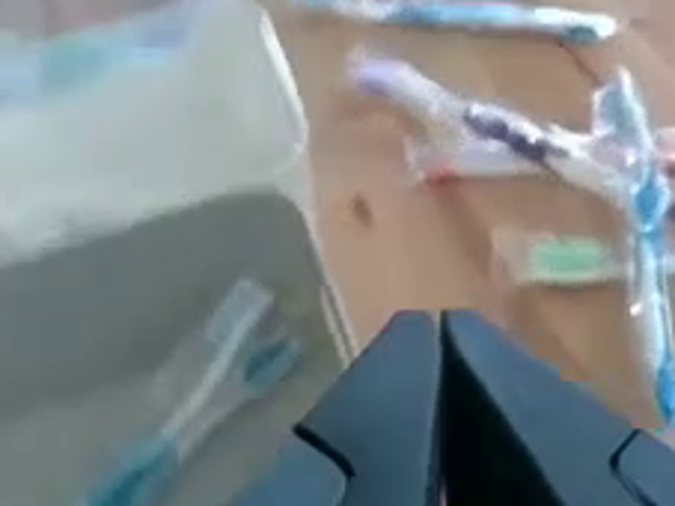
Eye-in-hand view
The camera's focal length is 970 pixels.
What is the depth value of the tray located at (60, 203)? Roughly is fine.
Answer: Roughly 0.49 meters.
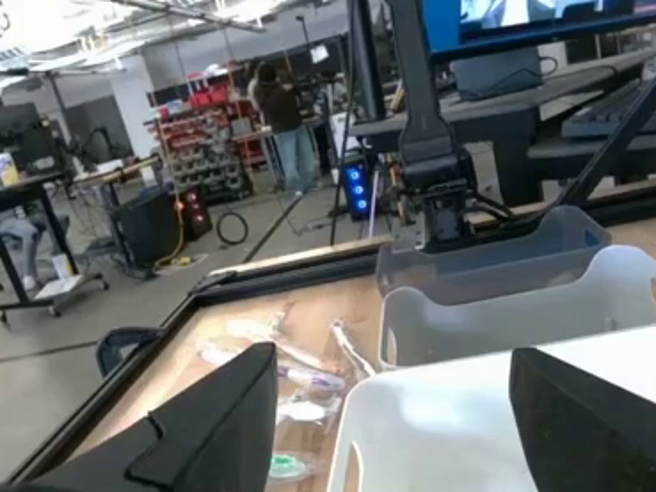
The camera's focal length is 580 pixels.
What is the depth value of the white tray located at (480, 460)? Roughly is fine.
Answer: Roughly 0.33 meters.
